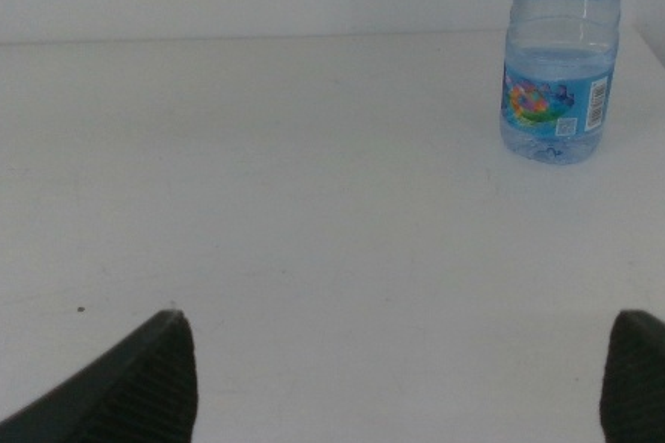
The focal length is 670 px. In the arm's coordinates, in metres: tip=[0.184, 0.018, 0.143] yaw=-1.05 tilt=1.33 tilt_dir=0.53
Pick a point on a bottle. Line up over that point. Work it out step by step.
Bottle: pixel (564, 15)
Spot straight below the gripper: below the image
Offset right in the image ≈ 0.106 m
Offset up in the image ≈ 0.292 m
Image right, in the arm's axes = (cos(yaw), sin(yaw)) = (cos(-1.05), sin(-1.05)) = (0.498, -0.867)
Image up, in the arm's axes = (-sin(yaw), cos(yaw)) = (0.867, 0.498)
Move = offset right * image right + offset up * image up = 0.106 * (0.498, -0.867) + 0.292 * (0.867, 0.498) = (0.306, 0.054) m
Goal = tip + move = (0.184, 0.018) + (0.306, 0.054) = (0.490, 0.072) m
Distance to move = sqrt(0.306^2 + 0.054^2) = 0.311 m
Lined up already (within 0.02 m)? 0.311 >= 0.02, so no
